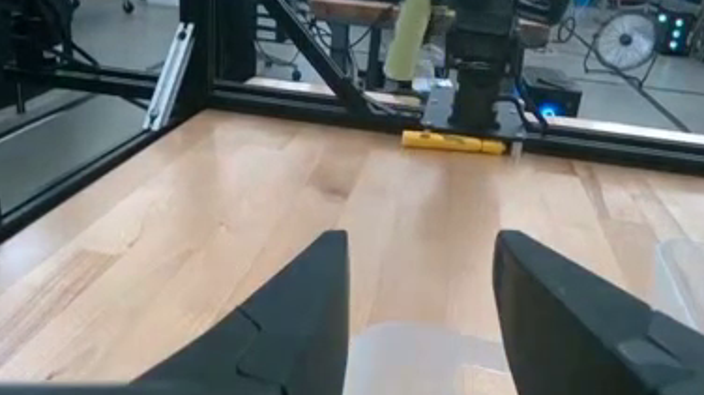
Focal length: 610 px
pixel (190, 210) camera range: 53.6 cm
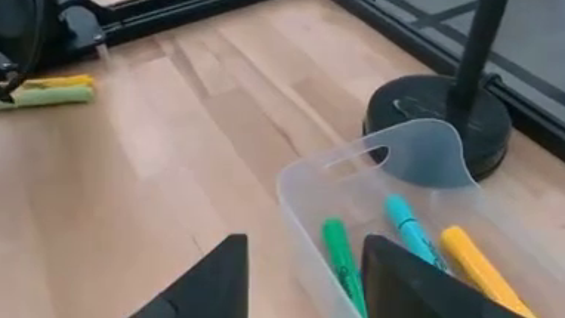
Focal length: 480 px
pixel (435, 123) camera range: 39.1 cm
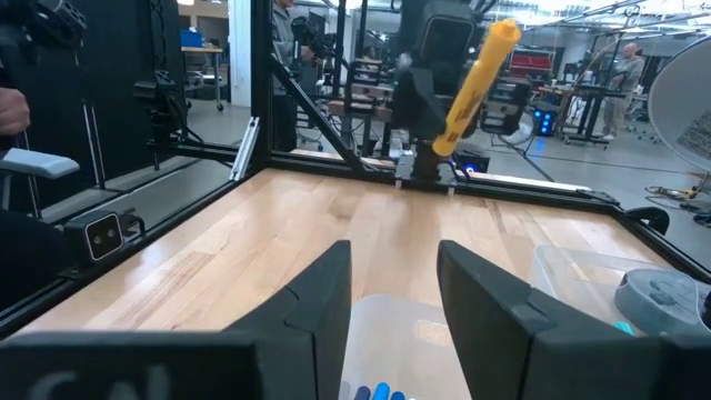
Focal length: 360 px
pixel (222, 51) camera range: 356.6 cm
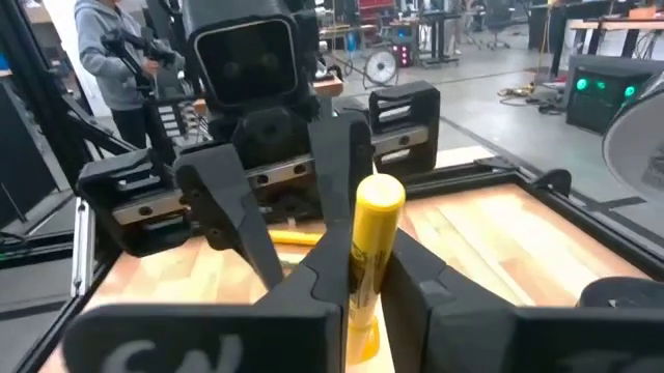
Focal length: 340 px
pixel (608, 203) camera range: 186.0 cm
